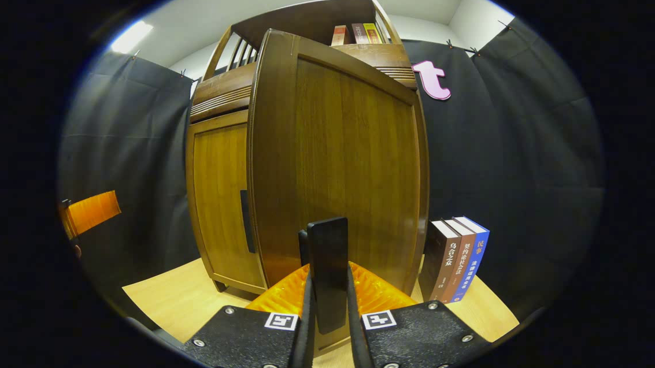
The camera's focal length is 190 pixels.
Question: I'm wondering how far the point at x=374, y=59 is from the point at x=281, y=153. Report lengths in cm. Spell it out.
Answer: Thirty-five centimetres

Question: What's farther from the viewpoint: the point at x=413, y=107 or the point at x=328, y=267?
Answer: The point at x=413, y=107

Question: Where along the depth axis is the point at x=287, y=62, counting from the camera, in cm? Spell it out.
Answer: Fifteen centimetres

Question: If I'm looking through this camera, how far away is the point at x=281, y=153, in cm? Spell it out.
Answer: Sixteen centimetres

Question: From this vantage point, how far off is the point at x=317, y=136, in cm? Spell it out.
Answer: Eighteen centimetres

